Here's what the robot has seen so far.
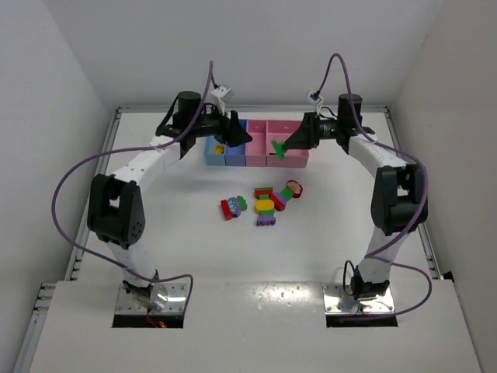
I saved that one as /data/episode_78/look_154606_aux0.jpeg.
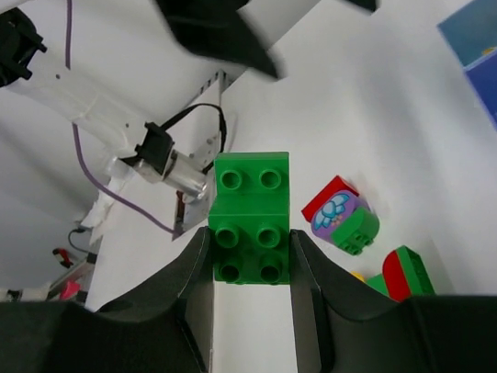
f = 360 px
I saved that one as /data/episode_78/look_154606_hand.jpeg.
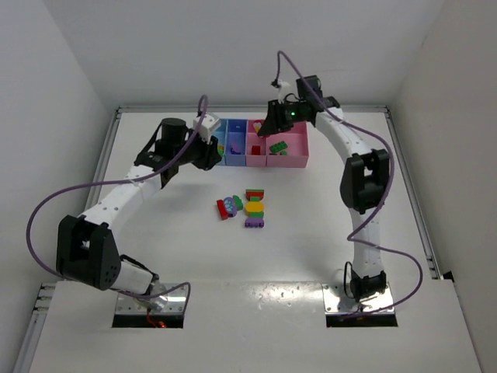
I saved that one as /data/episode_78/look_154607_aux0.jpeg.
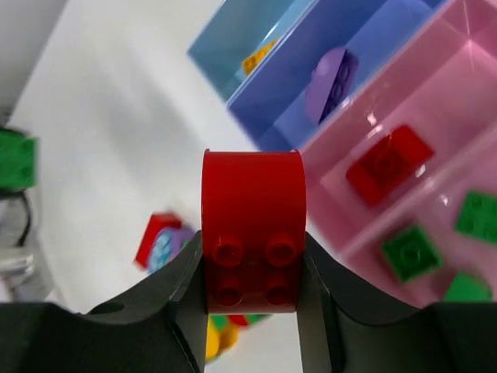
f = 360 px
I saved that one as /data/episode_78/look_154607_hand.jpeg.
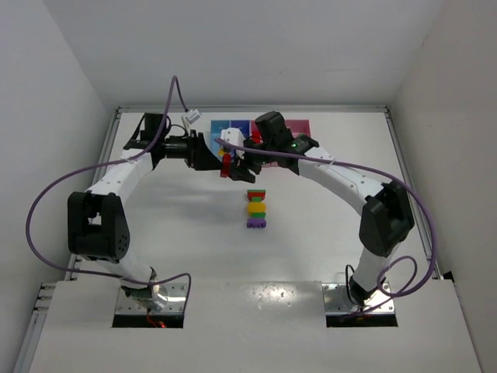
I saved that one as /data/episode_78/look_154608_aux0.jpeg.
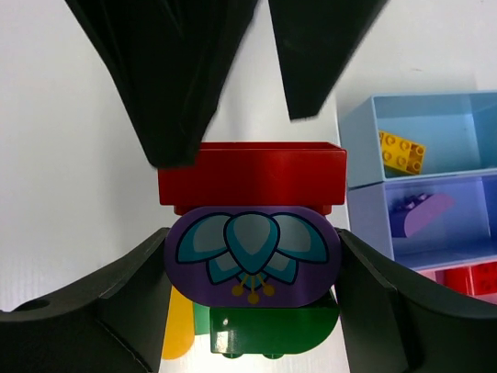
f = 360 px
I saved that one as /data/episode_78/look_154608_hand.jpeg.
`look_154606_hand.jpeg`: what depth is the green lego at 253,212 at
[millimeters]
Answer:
Estimated at 138 mm.
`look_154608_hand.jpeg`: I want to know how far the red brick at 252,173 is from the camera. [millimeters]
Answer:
Close to 120 mm.
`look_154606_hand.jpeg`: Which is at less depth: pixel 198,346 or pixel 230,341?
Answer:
Pixel 198,346 is closer to the camera.
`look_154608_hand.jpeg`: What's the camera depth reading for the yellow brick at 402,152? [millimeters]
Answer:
Roughly 348 mm.
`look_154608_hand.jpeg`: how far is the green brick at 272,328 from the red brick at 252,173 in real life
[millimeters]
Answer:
About 57 mm apart.
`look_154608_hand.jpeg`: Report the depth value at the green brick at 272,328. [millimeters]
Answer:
131 mm from the camera.
